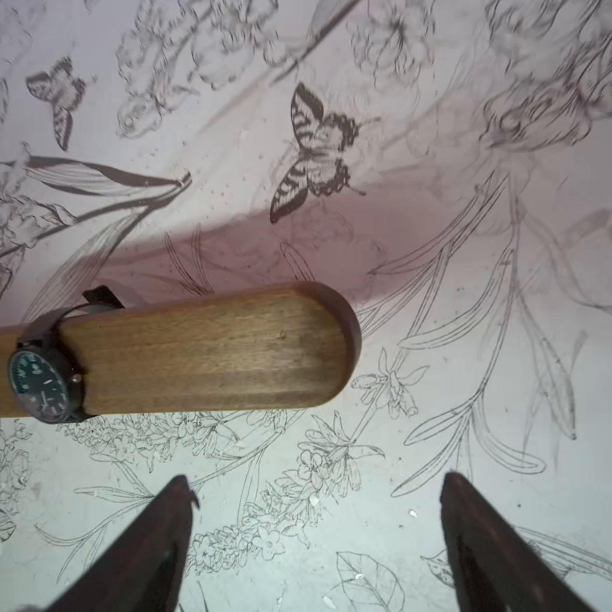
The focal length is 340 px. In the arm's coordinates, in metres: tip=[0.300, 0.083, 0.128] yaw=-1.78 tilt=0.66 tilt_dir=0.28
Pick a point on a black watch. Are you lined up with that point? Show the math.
Black watch: at (43, 368)
Going straight down, the gripper lands at: (386, 413)
Offset right in the picture ≈ -0.154 m
Offset up in the picture ≈ 0.027 m
Picture right, in the arm's axes = (cos(yaw), sin(yaw)) = (cos(-1.78), sin(-1.78)) = (-0.208, -0.978)
Picture up, in the arm's axes = (-sin(yaw), cos(yaw)) = (0.978, -0.208)
Move = offset right * picture right + offset up * picture up = -0.154 * (-0.208, -0.978) + 0.027 * (0.978, -0.208) = (0.058, 0.145) m
Goal = tip + move = (0.300, 0.083) + (0.058, 0.145) = (0.358, 0.228) m
Length of the move = sqrt(0.058^2 + 0.145^2) = 0.156 m
Lined up (within 0.02 m)? 0.156 >= 0.02, so no
